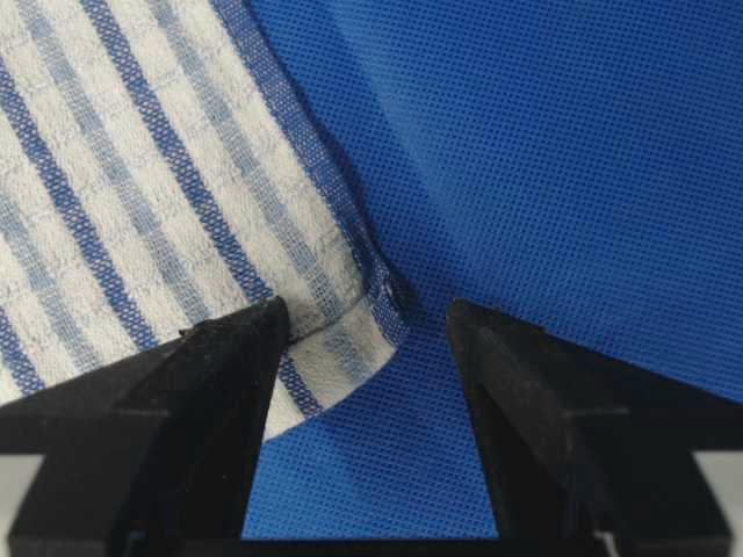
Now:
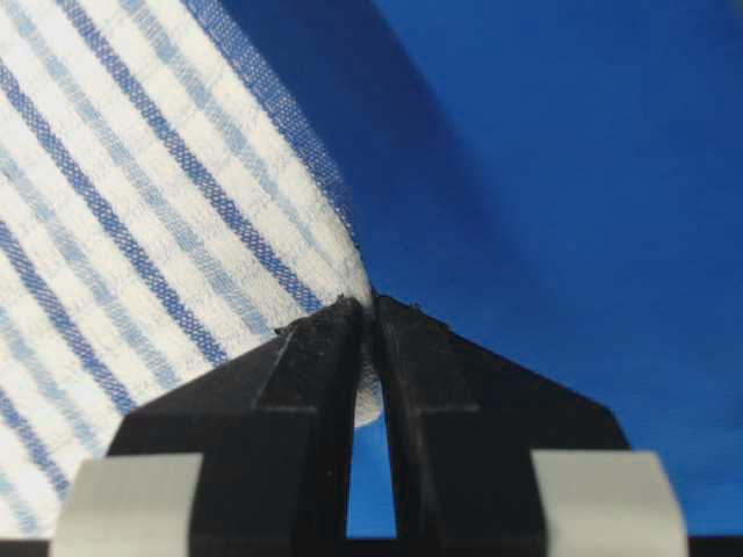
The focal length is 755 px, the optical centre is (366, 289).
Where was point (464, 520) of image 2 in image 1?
on the gripper
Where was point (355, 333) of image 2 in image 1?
on the gripper
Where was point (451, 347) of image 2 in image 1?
on the gripper
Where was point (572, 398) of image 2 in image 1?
on the gripper
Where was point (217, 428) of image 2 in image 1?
on the gripper
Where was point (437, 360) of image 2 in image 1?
on the gripper
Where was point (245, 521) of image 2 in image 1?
on the gripper
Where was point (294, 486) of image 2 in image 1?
on the gripper
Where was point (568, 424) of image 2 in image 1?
on the gripper
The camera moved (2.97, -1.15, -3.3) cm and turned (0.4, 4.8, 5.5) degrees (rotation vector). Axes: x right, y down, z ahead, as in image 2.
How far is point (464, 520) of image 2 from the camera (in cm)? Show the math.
Match in image 1: it moves with the camera, so can't triangulate
Depth: about 7.7 cm
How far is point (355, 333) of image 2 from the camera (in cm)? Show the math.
Match in image 1: it moves with the camera, so can't triangulate
Depth: about 13.1 cm
